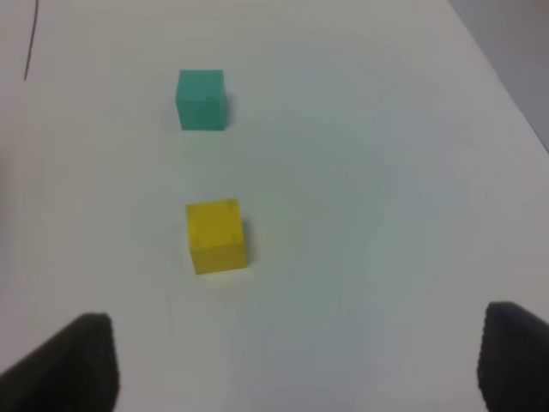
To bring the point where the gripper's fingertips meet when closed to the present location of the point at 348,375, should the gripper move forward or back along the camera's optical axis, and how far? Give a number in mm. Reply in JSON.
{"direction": "forward", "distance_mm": 229}

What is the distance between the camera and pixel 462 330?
1.201 ft

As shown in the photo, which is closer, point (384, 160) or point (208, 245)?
point (208, 245)

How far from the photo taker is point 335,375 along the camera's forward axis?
1.144 feet

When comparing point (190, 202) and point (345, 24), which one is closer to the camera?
point (190, 202)

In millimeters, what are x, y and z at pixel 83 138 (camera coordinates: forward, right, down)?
(491, -178, -67)

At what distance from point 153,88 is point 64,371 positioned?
47.4 centimetres

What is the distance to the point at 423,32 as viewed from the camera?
0.586 metres

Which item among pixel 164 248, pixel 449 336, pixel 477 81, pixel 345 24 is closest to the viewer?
pixel 449 336

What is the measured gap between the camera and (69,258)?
16.17 inches

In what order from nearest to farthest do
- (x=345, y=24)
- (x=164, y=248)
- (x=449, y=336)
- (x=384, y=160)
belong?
(x=449, y=336), (x=164, y=248), (x=384, y=160), (x=345, y=24)

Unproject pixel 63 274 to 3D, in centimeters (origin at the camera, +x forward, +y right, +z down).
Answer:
(40.3, -16.2, 5.0)

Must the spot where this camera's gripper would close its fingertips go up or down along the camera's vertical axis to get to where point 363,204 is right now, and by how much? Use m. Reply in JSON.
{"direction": "up", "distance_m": 0.035}

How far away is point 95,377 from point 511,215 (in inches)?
15.58

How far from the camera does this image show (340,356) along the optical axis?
35.6 centimetres

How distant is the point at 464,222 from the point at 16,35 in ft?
1.696

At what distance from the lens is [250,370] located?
0.352m

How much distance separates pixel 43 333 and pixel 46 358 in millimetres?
310

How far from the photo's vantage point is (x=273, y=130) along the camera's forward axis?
496 mm

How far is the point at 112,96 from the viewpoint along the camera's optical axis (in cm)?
52.7

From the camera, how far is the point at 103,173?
0.465 metres

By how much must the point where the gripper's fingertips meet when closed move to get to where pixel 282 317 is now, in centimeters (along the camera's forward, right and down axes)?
(25.6, 0.3, 4.8)

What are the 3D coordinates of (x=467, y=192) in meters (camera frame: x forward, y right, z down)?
(0.442, 0.165, -0.014)

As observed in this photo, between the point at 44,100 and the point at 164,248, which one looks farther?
the point at 44,100

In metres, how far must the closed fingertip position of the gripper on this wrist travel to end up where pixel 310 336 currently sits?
0.254

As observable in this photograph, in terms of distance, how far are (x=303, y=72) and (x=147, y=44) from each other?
180mm

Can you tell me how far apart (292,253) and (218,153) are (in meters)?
0.129
